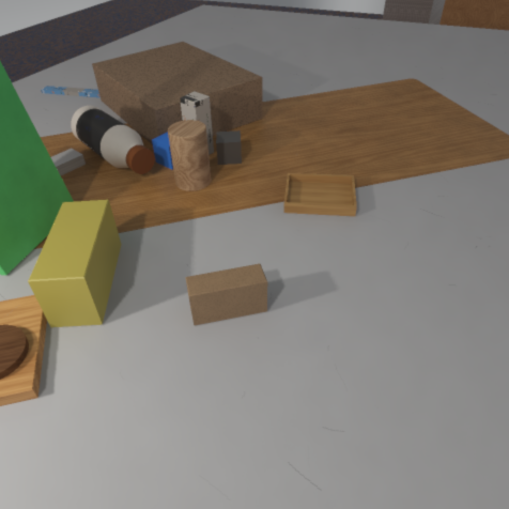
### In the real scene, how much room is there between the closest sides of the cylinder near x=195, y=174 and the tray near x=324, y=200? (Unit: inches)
3.4 in

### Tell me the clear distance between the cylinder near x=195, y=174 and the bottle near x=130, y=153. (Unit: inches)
1.0 in

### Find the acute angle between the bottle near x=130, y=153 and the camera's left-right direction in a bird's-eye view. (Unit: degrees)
48 degrees

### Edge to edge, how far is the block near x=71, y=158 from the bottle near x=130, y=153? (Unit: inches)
0.5 in

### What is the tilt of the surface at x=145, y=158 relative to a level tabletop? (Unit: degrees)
90 degrees

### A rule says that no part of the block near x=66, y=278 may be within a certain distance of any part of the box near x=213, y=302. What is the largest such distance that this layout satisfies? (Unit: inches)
2.7 in

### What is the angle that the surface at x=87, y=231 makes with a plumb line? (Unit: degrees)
90 degrees

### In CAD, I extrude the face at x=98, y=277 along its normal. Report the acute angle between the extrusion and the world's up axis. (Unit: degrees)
90 degrees

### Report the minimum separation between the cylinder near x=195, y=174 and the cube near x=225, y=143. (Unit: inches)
0.9 in

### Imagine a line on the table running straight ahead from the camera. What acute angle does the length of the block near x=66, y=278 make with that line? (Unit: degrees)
4 degrees

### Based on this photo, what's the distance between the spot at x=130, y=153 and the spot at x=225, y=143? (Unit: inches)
4.2 in

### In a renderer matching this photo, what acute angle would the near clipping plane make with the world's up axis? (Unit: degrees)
42 degrees

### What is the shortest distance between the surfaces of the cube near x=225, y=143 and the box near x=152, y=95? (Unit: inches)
1.7 in

